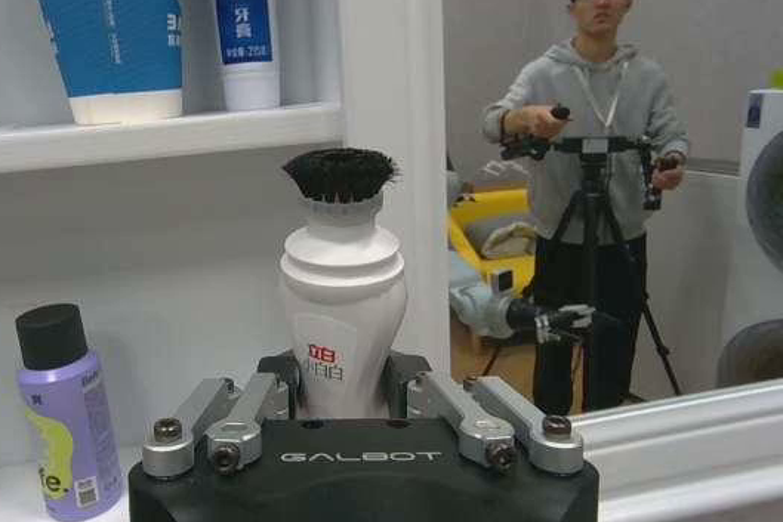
How far does the purple bottle seen at 65,410 extend at its longest?
(A) 8 inches (B) 3 inches (C) 2 inches (D) 5 inches
(D) 5 inches
Which is farther away in this picture, the purple bottle seen at 65,410 or the white bottle seen at 342,302?
(A) the white bottle (B) the purple bottle
(B) the purple bottle
